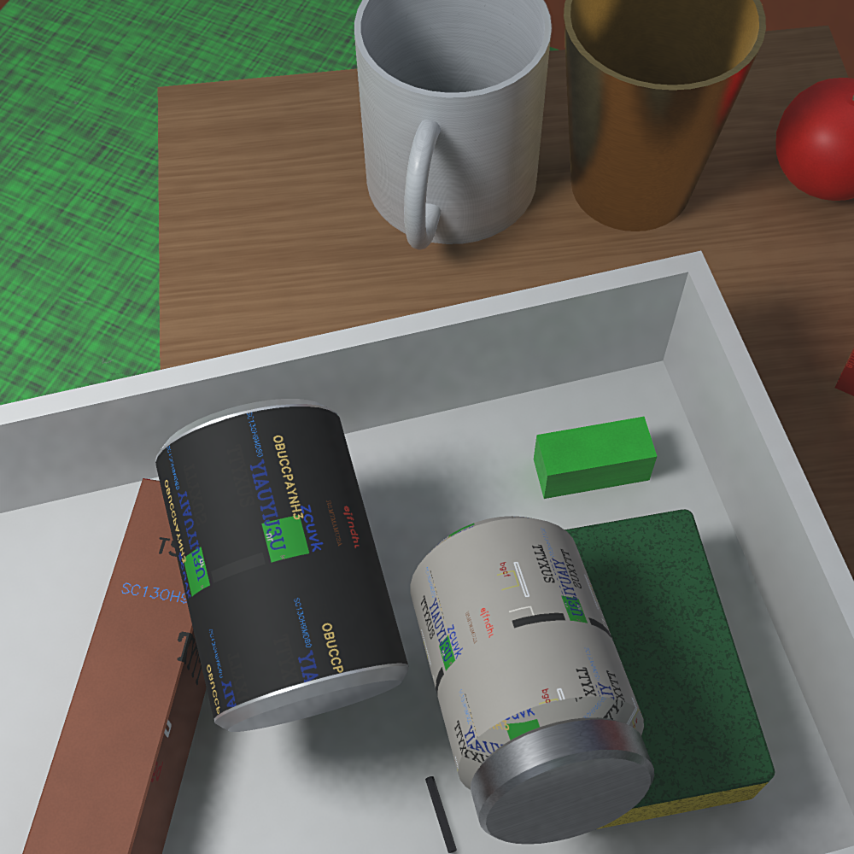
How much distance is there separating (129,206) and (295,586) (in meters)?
0.30

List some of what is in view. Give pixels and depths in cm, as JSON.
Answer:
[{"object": "jar", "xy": [529, 681], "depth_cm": 40.5}, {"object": "mug", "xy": [453, 126], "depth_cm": 56.4}]

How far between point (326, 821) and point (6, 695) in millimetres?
148

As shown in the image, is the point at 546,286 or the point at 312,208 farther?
the point at 312,208

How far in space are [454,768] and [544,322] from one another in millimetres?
194

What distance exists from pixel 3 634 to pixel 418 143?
0.928 feet

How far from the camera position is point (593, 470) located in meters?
0.55

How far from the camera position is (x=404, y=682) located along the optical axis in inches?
20.52

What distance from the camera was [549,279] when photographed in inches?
24.69

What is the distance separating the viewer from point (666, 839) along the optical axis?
1.602ft

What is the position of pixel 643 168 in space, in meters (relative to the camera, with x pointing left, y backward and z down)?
(-0.104, -0.590, -0.124)

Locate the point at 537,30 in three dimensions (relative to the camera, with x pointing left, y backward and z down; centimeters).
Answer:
(-5.3, -58.9, -19.0)

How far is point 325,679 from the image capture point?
422 millimetres

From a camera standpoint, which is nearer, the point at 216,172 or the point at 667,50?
the point at 667,50

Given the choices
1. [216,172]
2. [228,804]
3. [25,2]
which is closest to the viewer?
[228,804]

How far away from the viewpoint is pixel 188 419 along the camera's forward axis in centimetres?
53.5

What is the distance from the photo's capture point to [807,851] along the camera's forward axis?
1.593ft

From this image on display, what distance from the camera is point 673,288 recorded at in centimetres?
54.4
